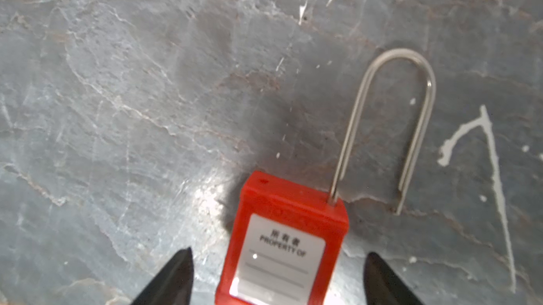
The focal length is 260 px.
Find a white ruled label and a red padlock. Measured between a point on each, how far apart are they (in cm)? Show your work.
White ruled label: pixel (282, 252), depth: about 9.5 cm
Red padlock: pixel (290, 229), depth: about 9.3 cm
Gap across the image: about 0.9 cm
Depth gap = 9.5 - 9.3 = 0.2 cm
Total distance = sqrt(gap across the image^2 + depth gap^2) = sqrt(0.9^2 + 0.2^2) = 0.9 cm
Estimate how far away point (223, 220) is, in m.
0.12
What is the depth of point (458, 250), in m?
0.10
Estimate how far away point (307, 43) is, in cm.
10.4
